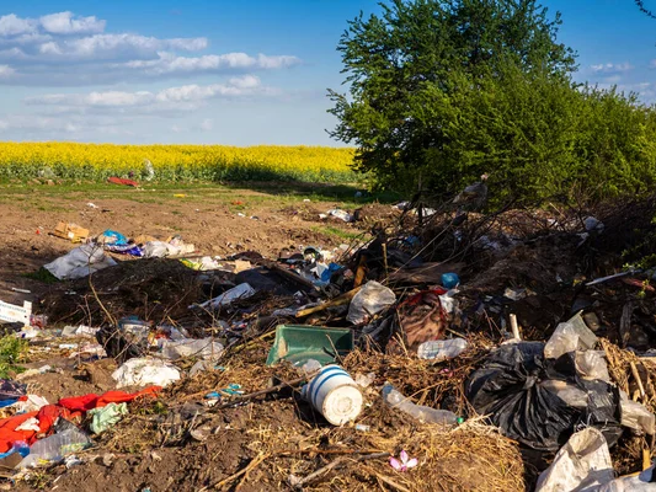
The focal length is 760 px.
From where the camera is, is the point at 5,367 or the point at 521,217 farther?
the point at 521,217

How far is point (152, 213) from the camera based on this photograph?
1556cm

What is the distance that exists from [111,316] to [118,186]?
15612 mm

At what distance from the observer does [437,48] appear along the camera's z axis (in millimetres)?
22668

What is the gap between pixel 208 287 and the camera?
8884 mm

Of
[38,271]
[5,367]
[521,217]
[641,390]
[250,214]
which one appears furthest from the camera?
[250,214]

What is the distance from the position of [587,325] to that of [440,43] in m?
18.4

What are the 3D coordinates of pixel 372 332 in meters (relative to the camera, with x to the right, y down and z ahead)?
(0.34, 0.66, 5.77)

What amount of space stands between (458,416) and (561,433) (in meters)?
0.58

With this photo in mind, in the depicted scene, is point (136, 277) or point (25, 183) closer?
point (136, 277)

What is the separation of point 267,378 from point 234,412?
2.46 ft

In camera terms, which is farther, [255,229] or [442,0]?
[442,0]

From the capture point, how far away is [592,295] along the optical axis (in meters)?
5.80

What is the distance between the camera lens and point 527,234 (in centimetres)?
768

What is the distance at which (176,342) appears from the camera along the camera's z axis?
6.50 m

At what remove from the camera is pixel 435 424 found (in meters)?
4.12

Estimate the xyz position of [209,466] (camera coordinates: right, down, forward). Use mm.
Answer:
(-575, 1076, 3717)

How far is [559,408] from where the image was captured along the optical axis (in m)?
4.07

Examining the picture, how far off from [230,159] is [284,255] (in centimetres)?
1727

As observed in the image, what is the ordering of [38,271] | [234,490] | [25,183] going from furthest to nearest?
[25,183] > [38,271] > [234,490]

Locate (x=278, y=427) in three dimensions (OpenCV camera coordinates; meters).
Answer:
(-0.26, 0.96, 4.03)

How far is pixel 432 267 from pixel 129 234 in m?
7.83

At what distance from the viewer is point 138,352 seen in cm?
625
